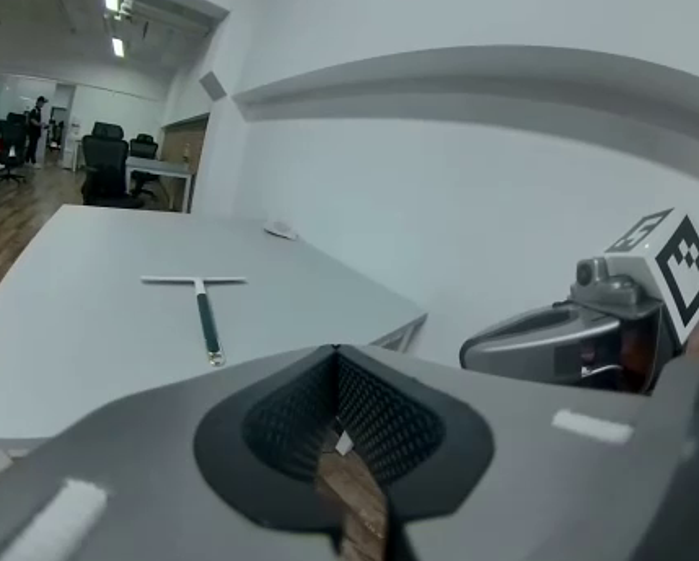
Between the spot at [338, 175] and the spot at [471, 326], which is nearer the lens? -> That would be the spot at [471, 326].
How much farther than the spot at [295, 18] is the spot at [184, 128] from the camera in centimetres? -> 207.0 cm.
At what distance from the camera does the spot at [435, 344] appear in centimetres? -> Roughly 77.1 cm from the viewpoint.
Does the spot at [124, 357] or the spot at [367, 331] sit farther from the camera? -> The spot at [367, 331] is further away.
